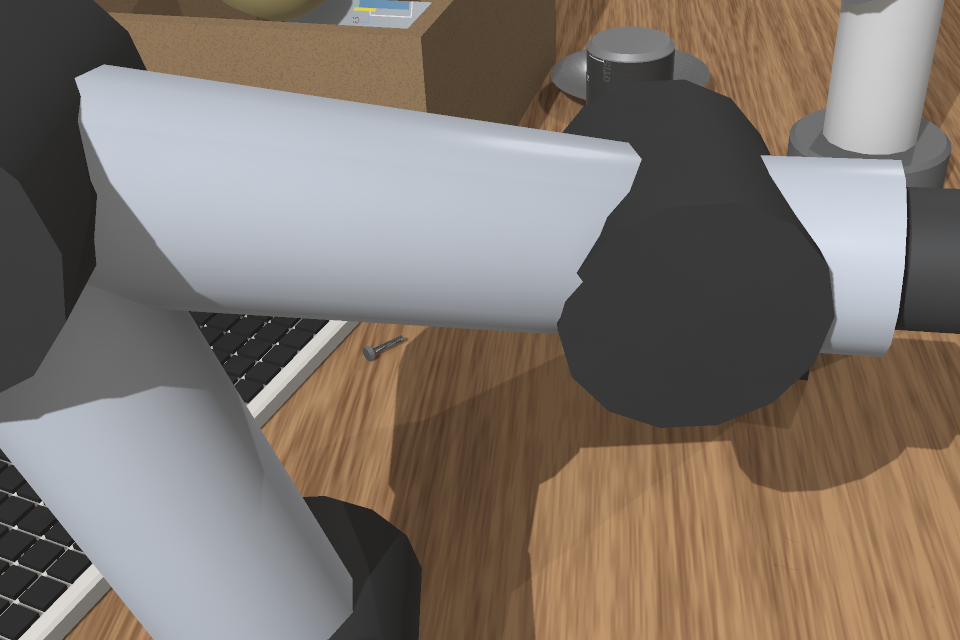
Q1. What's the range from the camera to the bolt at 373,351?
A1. 70.0 centimetres.

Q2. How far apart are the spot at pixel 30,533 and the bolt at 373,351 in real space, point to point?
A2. 23.0 centimetres.

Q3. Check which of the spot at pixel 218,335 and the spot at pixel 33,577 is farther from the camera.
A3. The spot at pixel 218,335.

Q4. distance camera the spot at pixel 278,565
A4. 33.9 centimetres.

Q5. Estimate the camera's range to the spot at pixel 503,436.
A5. 63.7 centimetres.

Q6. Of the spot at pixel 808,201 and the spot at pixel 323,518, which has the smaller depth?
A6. The spot at pixel 808,201.

